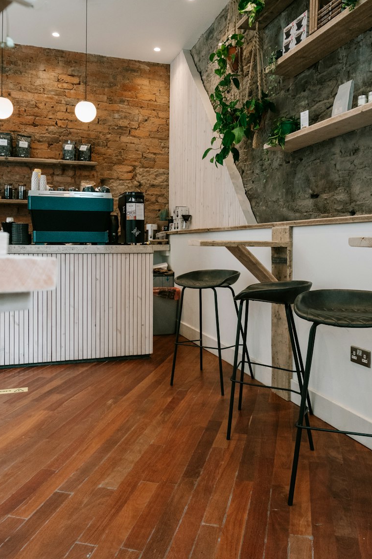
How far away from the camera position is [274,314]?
3.08m

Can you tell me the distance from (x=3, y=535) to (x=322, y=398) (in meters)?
1.81

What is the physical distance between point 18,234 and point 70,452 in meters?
2.03

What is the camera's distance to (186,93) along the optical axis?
5663 mm

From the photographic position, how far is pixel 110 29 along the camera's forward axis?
5.33 m

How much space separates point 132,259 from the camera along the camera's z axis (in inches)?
152

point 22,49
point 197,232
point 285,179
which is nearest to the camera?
point 285,179

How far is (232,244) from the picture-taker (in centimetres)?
263

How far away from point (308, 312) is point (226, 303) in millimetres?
2097

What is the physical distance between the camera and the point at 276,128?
134 inches

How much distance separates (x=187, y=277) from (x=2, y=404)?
154cm

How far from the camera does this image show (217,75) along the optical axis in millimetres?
4878

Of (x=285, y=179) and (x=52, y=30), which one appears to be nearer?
(x=285, y=179)

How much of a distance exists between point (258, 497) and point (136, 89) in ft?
19.0

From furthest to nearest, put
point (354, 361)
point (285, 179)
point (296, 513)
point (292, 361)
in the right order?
point (285, 179)
point (292, 361)
point (354, 361)
point (296, 513)

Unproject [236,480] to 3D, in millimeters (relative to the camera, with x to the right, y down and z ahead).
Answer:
(221, 870, 2012)

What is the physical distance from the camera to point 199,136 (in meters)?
5.21

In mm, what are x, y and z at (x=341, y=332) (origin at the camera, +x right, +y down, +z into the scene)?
(875, 296, 2534)

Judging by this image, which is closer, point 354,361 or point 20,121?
point 354,361

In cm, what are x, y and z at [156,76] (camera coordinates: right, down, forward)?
(-44, -301, 637)

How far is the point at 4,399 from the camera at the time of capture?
2.96m

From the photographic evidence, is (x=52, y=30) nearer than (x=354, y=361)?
No

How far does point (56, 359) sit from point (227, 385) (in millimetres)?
1466
